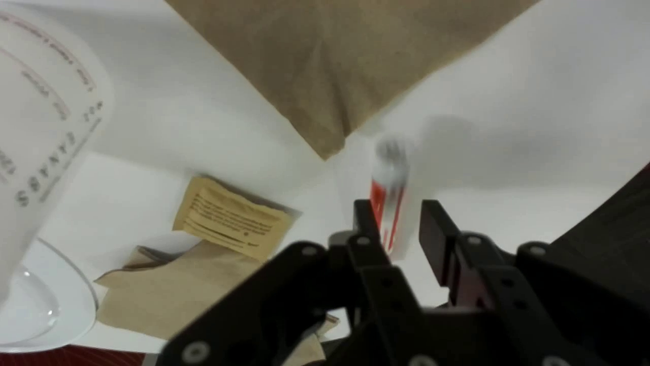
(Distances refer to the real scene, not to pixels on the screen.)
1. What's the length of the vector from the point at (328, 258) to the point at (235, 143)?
roughly 10.0 centimeters
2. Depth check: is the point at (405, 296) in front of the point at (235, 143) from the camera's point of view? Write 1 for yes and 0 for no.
1
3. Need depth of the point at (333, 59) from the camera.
roughly 16.2 centimeters
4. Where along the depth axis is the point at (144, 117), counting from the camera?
roughly 18.5 centimeters
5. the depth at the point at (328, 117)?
roughly 16.8 centimeters
